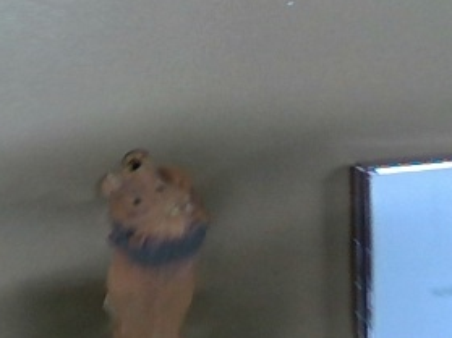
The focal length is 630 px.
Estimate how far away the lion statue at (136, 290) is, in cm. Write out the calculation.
Physical span ~ 3.1 cm
Endpoints: (105, 292), (194, 288)
Apparent span = sqrt((194 - 105)**2 + (292 - 288)**2) = 89 px
Depth = focal length * physical span / apparent span = 630 * 3.1 / 89 = 21.9 cm
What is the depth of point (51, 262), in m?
0.257
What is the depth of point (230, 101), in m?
0.263
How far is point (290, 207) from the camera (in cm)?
27.1
